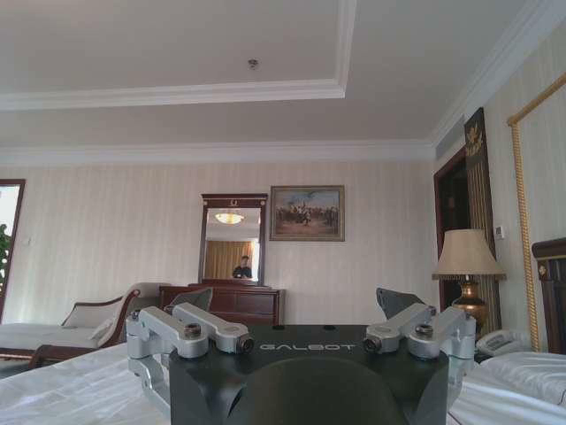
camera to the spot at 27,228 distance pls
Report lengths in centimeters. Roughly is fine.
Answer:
404 cm
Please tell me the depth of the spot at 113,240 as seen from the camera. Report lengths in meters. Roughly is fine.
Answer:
3.90 m
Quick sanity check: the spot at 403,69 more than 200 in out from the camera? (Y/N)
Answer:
N
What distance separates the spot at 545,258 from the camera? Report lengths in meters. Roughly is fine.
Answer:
1.68 m
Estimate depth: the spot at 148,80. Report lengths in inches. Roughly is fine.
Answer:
114 in
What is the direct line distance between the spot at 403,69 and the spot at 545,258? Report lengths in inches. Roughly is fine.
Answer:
61 in
